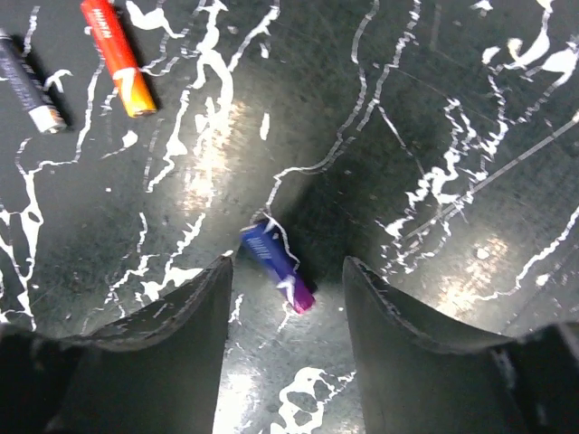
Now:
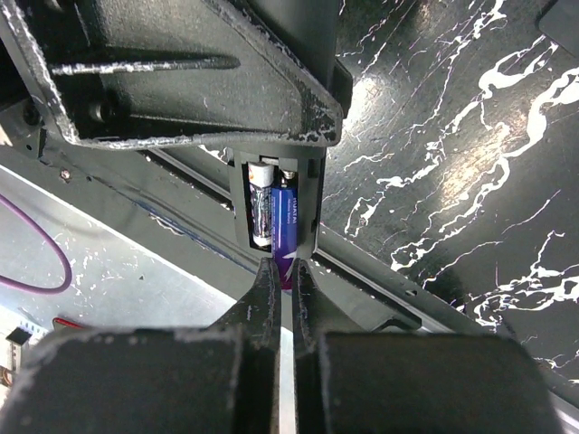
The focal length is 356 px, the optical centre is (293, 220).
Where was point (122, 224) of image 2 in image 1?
out of view
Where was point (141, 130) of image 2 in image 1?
moved
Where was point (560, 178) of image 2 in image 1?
out of view
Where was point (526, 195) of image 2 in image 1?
out of view
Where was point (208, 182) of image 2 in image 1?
out of view
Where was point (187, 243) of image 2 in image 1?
out of view
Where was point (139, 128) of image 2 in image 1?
moved
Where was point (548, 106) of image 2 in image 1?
out of view
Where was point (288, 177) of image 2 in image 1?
moved
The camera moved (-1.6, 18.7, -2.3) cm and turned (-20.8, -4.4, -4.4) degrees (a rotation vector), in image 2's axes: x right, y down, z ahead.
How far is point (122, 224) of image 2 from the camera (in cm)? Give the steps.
Match in image 1: out of view, so can't triangulate
Depth by eye ~ 40.3 cm
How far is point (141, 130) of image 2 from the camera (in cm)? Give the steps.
Match in image 1: it moved, so can't triangulate
Depth by eye ~ 10.9 cm
